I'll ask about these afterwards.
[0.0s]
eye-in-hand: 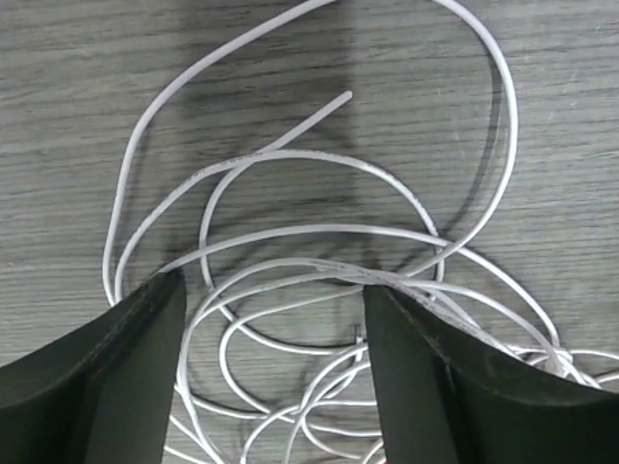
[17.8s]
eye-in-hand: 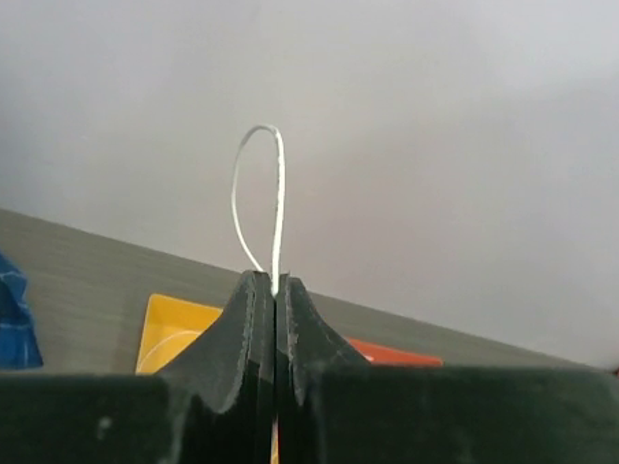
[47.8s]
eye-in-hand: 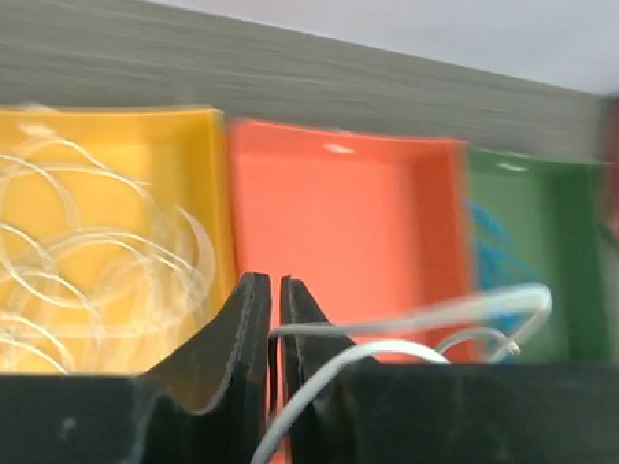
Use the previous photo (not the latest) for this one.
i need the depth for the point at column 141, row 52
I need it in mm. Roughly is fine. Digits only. 492
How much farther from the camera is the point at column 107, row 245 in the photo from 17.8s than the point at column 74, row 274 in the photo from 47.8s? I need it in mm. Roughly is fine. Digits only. 407
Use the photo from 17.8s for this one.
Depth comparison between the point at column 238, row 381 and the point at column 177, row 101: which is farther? point at column 177, row 101
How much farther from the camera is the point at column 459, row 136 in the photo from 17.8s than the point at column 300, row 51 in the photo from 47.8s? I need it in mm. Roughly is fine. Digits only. 134
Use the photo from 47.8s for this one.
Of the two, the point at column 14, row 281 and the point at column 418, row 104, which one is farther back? point at column 418, row 104
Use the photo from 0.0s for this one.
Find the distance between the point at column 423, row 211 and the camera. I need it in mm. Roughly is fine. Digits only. 138
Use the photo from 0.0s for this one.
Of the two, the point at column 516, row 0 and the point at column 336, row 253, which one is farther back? point at column 336, row 253
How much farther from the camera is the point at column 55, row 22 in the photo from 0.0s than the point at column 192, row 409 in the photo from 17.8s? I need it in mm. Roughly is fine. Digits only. 71
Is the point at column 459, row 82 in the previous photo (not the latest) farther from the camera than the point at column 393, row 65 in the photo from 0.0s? yes
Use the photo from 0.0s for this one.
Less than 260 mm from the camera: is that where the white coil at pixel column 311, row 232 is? yes
